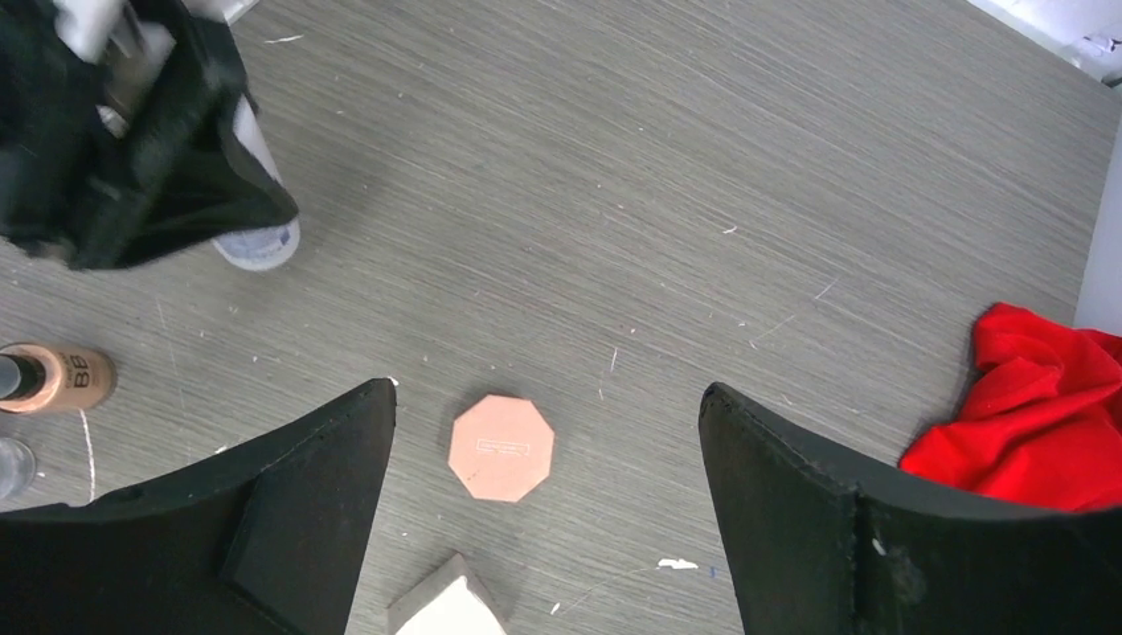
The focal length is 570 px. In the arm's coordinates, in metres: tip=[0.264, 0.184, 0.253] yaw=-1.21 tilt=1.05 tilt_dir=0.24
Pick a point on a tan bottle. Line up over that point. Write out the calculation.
Tan bottle: at (56, 377)
Where the gripper would land: (479, 409)
Error right in the picture ~ -0.216 m
Error up in the picture ~ 0.015 m
Picture right, in the arm's axes = (cos(yaw), sin(yaw)) = (cos(-1.21), sin(-1.21)) = (0.353, -0.936)
Picture up, in the arm's axes = (-sin(yaw), cos(yaw)) = (0.936, 0.353)
Move = error right * picture right + error up * picture up = -0.216 * (0.353, -0.936) + 0.015 * (0.936, 0.353) = (-0.062, 0.207) m
New position = tip + move = (0.264, 0.184) + (-0.062, 0.207) = (0.202, 0.391) m
Distance to move = sqrt((-0.062)**2 + 0.207**2) = 0.216 m
Lined up to begin with (within 0.02 m)? 0.216 >= 0.02, so no
